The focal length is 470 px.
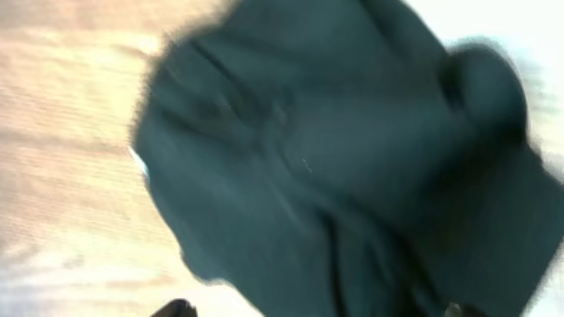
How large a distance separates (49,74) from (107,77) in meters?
0.050

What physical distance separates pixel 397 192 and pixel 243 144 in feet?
0.298

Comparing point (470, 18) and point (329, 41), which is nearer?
point (470, 18)

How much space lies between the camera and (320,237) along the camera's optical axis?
0.849ft

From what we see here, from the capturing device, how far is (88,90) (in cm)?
32.9

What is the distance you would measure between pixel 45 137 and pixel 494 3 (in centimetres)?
31.2

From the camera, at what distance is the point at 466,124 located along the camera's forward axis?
0.733 feet

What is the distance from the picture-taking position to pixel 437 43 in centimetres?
23.4

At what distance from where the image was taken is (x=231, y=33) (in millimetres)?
274

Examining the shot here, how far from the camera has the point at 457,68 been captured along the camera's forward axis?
0.736 feet

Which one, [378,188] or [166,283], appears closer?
[378,188]

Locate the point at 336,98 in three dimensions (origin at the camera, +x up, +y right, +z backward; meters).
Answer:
(0.032, 0.030, -0.249)

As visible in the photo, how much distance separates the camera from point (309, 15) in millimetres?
252

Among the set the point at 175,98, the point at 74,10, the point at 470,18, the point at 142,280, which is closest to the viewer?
the point at 470,18

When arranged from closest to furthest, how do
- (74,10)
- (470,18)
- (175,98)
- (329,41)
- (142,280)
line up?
(470,18) → (329,41) → (175,98) → (74,10) → (142,280)

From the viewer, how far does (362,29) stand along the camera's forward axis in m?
0.242

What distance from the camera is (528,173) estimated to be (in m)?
0.219

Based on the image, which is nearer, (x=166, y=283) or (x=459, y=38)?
(x=459, y=38)

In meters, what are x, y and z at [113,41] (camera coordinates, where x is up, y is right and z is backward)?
(0.077, -0.109, -0.312)

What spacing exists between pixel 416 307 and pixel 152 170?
17.6 cm

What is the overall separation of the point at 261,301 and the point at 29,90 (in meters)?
0.227

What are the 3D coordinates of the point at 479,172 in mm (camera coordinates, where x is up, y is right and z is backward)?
(-7, 99, -226)

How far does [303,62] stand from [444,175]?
0.097 metres
